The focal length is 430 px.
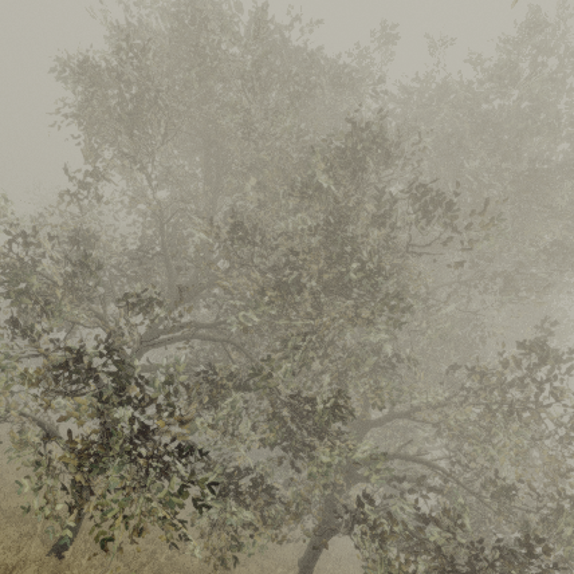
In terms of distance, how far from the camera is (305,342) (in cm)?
760

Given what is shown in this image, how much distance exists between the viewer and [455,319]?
51.1 ft

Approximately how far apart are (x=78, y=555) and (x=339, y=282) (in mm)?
7516

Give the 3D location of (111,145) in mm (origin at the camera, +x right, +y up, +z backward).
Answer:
(-4694, 3792, -11298)

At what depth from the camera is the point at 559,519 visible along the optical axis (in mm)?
8908

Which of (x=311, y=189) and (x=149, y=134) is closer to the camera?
(x=311, y=189)

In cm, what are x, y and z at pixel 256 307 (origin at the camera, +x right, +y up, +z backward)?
(-58, -39, -808)

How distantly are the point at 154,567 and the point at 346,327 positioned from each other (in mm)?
7875

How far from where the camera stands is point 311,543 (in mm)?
11301

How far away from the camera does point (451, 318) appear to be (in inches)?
613

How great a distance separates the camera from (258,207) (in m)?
9.75

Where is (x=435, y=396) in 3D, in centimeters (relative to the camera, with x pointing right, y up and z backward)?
(367, -271, -1085)

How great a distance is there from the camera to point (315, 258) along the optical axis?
26.7 feet

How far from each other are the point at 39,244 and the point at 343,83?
8086mm

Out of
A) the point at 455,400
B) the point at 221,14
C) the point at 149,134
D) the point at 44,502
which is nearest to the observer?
the point at 44,502

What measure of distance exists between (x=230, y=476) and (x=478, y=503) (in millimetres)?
7798

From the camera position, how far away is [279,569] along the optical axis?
44.3 feet

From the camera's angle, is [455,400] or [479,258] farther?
[479,258]

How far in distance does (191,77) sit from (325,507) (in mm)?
11253

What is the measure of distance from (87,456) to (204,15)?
32.3 feet

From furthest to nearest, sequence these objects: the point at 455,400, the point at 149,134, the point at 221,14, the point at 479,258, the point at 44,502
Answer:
the point at 479,258 → the point at 455,400 → the point at 149,134 → the point at 221,14 → the point at 44,502

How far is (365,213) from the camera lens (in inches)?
339

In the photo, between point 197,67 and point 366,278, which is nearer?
point 366,278
